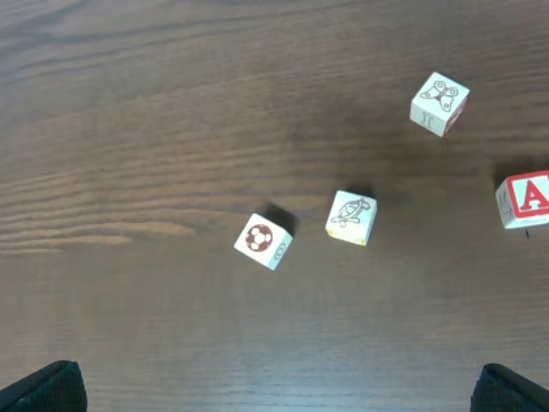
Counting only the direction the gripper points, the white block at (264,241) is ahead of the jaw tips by 0.21 m.
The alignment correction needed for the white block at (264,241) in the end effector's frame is 0.01 m left and 0.07 m down.
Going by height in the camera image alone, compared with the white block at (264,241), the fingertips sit lower.
